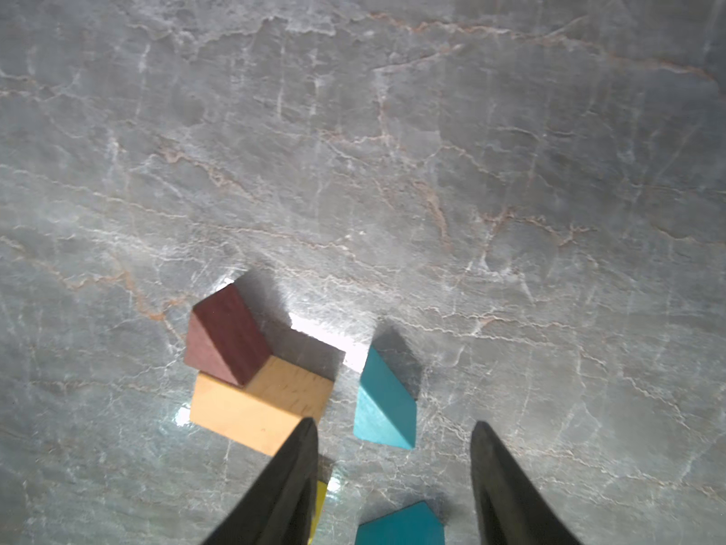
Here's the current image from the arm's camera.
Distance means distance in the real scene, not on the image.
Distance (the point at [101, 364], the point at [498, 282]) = 0.233 m
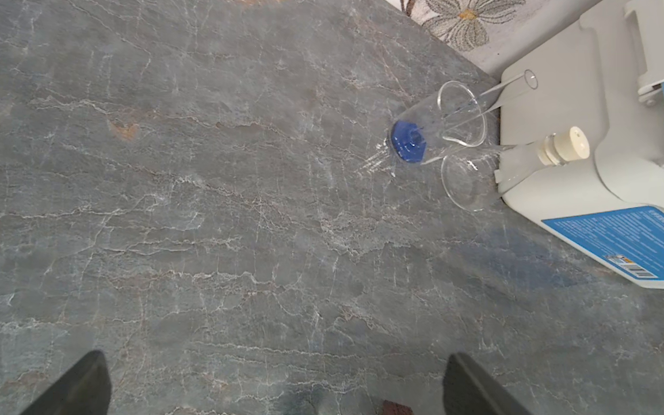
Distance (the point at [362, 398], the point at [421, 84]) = 0.300 m
